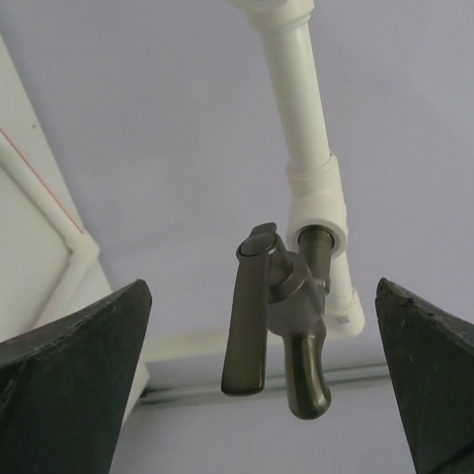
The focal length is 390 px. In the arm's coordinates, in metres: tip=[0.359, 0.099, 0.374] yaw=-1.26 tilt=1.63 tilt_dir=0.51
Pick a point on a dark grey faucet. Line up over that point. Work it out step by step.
Dark grey faucet: at (283, 316)
Where the gripper would land: (262, 292)
Error right in the picture: about 0.029 m
Error up in the picture: about 0.012 m (measured parallel to the ground, though from here the point appears below the landing spot)
Picture right, in the arm's axes = (cos(yaw), sin(yaw)) = (cos(-1.26), sin(-1.26)) = (0.306, -0.952)
Picture up, in the arm's axes = (-sin(yaw), cos(yaw)) = (0.952, 0.306)
Move = error right * picture right + error up * picture up = 0.029 * (0.306, -0.952) + 0.012 * (0.952, 0.306) = (0.020, -0.024) m
New position = tip + move = (0.359, 0.099) + (0.020, -0.024) = (0.379, 0.075) m
Distance to move = sqrt(0.020^2 + (-0.024)^2) = 0.031 m
Lined up before moving (within 0.02 m)? 0.031 >= 0.02, so no
